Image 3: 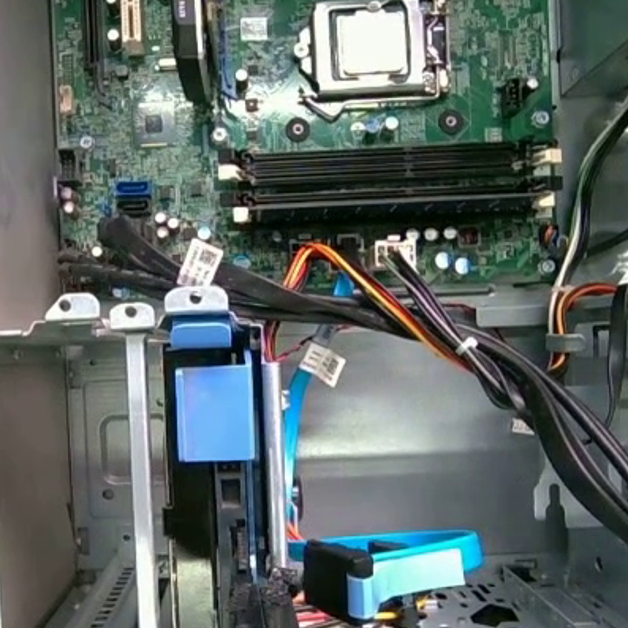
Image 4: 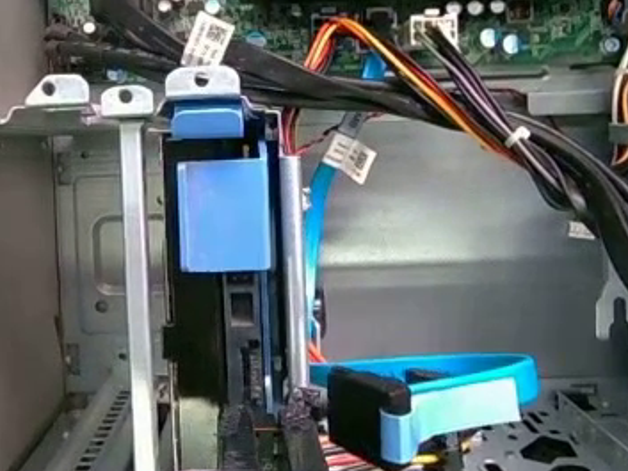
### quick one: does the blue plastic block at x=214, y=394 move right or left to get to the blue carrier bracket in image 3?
Right.

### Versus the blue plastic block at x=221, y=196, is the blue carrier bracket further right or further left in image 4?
Right.

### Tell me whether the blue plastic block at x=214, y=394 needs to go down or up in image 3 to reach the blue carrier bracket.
Down.

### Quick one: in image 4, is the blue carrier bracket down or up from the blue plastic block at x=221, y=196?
Down.

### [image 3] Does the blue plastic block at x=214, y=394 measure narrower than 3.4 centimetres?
Yes.

